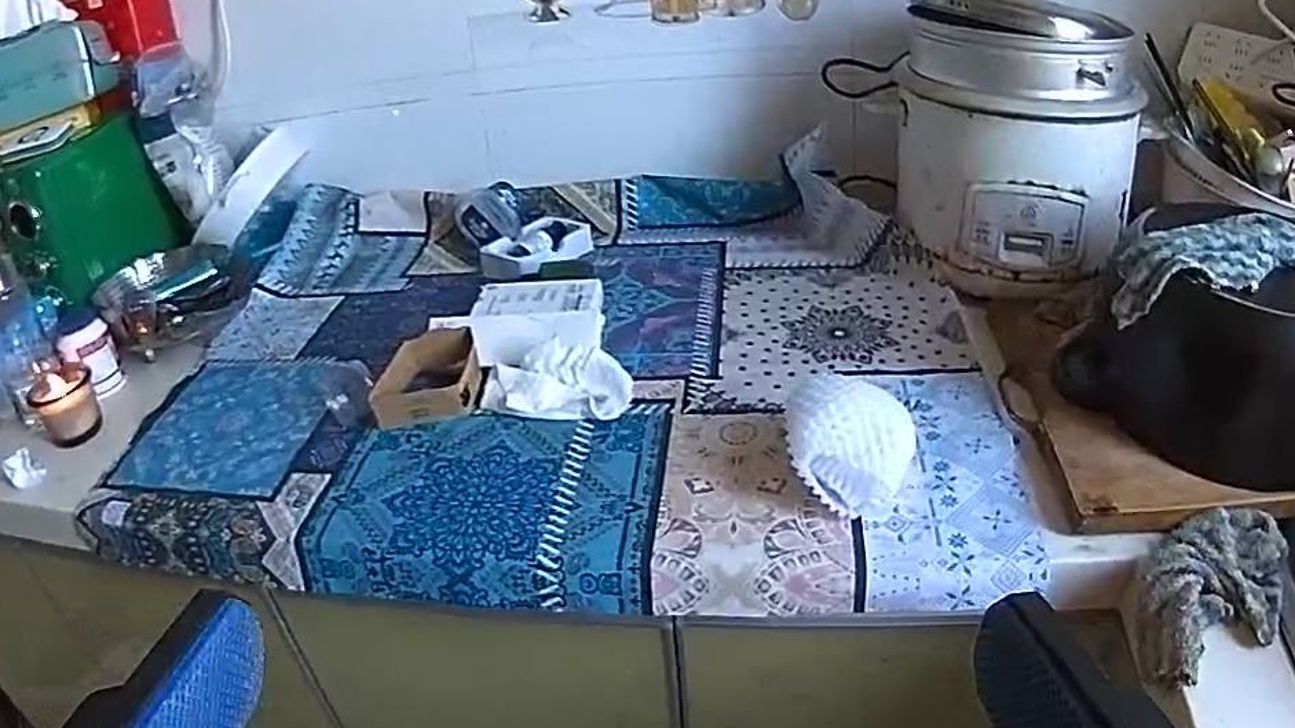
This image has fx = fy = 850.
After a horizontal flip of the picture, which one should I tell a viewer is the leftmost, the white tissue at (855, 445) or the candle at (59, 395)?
the white tissue
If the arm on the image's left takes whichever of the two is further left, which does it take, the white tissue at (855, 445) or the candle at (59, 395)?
the candle
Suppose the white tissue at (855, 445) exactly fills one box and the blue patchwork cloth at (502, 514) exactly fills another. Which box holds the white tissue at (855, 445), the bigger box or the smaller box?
the smaller box
